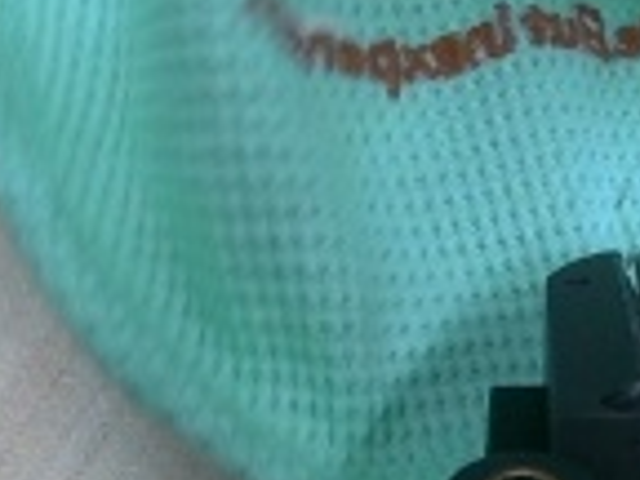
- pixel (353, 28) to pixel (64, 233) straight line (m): 0.035
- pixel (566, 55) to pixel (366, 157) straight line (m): 0.025
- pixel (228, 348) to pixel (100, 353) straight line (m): 0.020
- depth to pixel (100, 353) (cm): 11.1
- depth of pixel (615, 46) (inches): 4.1
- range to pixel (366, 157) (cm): 10.1
